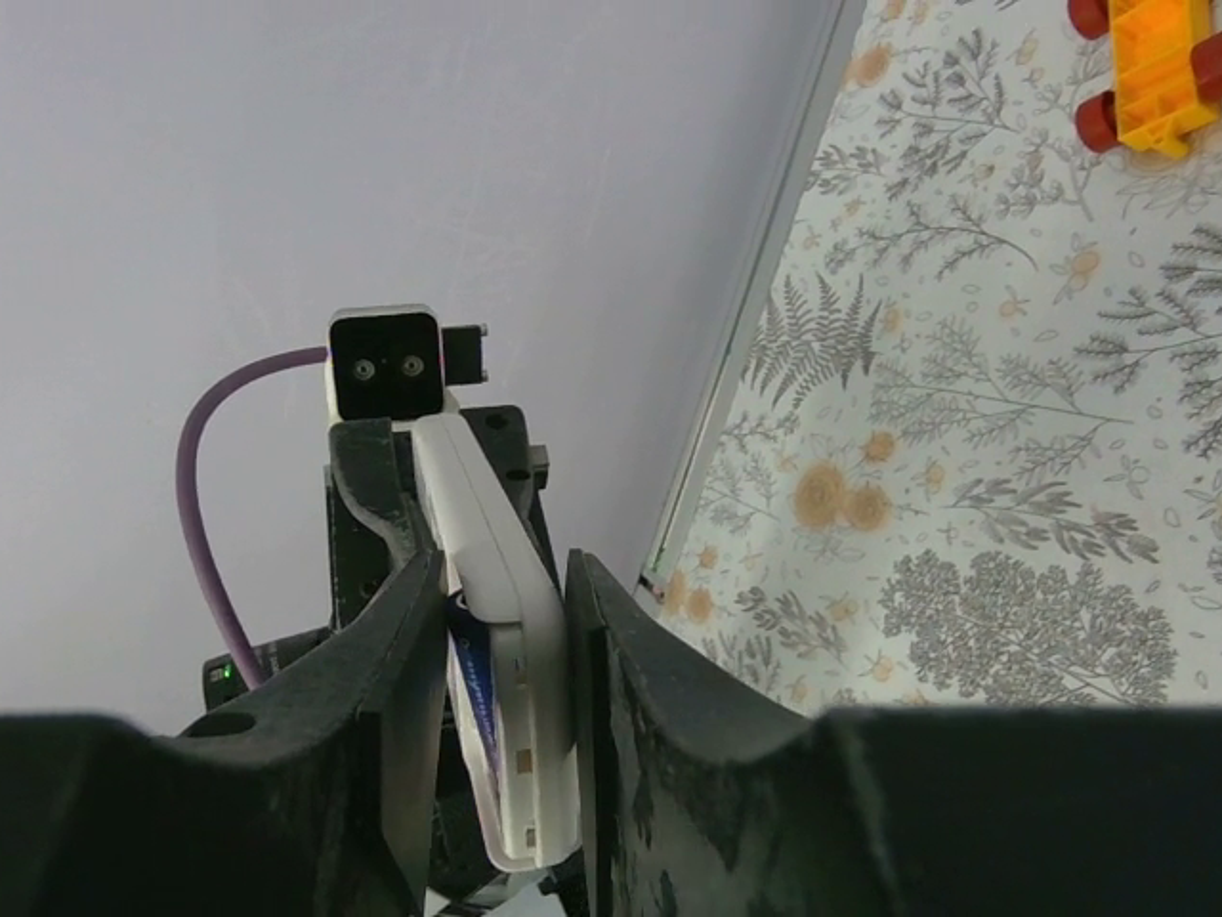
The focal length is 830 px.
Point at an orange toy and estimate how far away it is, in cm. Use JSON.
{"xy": [1177, 67], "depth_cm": 36.8}
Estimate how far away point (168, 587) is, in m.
0.64
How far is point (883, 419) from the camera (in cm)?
51.4
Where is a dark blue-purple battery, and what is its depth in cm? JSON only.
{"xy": [468, 631], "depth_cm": 13.5}
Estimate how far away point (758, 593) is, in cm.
58.7
